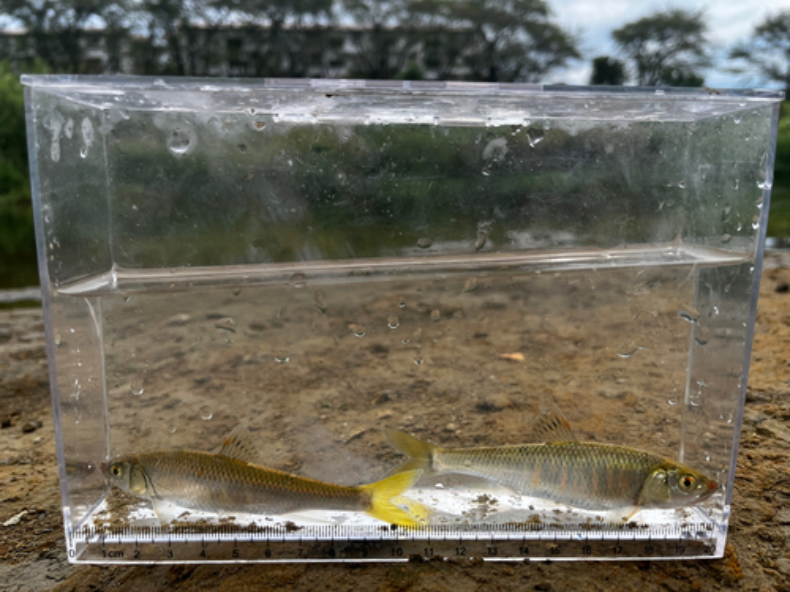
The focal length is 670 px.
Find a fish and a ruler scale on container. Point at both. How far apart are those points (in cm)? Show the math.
Fish: pixel (568, 471), depth ≈ 19.5 cm
Ruler scale on container: pixel (391, 542), depth ≈ 20.7 cm
Difference in the image plane ≈ 5.7 cm
Depth difference = 20.7 − 19.5 = 1.2 cm
Straight-line distance = √(difference in the image plane² + depth difference²) = √(5.7² + 1.2²) = 5.8 cm
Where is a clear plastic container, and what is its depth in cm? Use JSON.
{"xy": [397, 310], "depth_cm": 22.2}
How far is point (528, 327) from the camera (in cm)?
22.2
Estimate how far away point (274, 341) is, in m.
0.220
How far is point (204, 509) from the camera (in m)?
0.201
